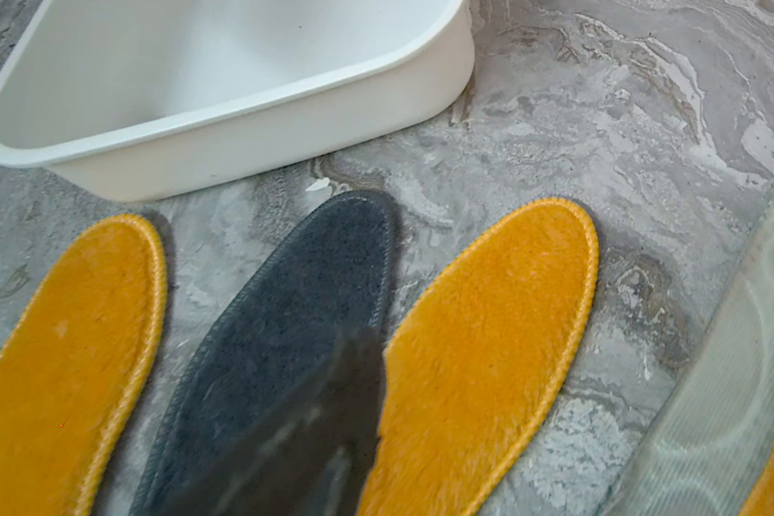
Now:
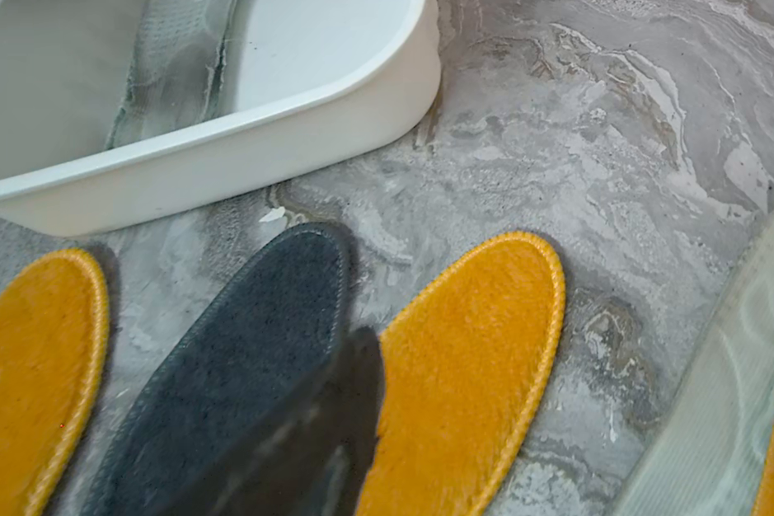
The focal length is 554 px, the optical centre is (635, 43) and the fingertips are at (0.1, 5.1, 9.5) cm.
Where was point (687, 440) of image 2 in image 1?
[716, 374]
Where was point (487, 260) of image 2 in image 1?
[525, 222]
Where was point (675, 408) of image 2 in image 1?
[703, 349]
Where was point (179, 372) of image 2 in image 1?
[238, 321]
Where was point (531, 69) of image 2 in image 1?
[557, 55]
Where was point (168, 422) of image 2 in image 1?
[231, 365]
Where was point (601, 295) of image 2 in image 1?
[631, 253]
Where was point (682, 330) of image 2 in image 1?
[708, 283]
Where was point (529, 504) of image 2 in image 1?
[572, 434]
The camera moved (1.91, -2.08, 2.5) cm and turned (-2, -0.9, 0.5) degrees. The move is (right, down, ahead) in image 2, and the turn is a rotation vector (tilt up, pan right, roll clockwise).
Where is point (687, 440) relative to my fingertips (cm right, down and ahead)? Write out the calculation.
Same point in image 1: (716, 374)
Lens distortion: small
Corrected for the turn = (716, 374) rotated by (2, 0.9, -0.5) degrees = (726, 348)
Parallax in y = 348 - 440 = -92 px
Pixels from centre = 348 - 43 = 305 px
Depth = (focal length · move down - pixels from centre · move ahead) / parallax = (554 · (-2.08) - 305 · 2.5) / (-92) = (-1152.32 - 762.5) / (-92) = -1914.82 / (-92) = 20.8 cm
Right of the camera ≈ 2.0 cm
Down from the camera ≈ 14.0 cm
Offset = (right, down, depth) - fingertips = (2.0, 14.0, 20.8) - (0.1, 5.1, 9.5) = (1.9, 8.9, 11.3) cm
Is that point where the fingertips would close? no
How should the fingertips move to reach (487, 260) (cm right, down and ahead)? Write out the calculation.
Same point in image 1: (525, 222)
Lens distortion: small
Corrected for the turn = (525, 222) rotated by (2, 0.9, -0.5) degrees = (537, 201)
Parallax in y = 201 - 260 = -59 px
Pixels from centre = 201 - 43 = 158 px
Depth = (focal length · move down - pixels from centre · move ahead) / parallax = (554 · (-2.08) - 158 · 2.5) / (-59) = (-1152.32 - 395) / (-59) = -1547.32 / (-59) = 26.2 cm
Right of the camera ≈ -7.0 cm
Down from the camera ≈ 9.6 cm
Offset = (right, down, depth) - fingertips = (-7.0, 9.6, 26.2) - (0.1, 5.1, 9.5) = (-7.1, 4.5, 16.7) cm
Is that point where the fingertips would close? no
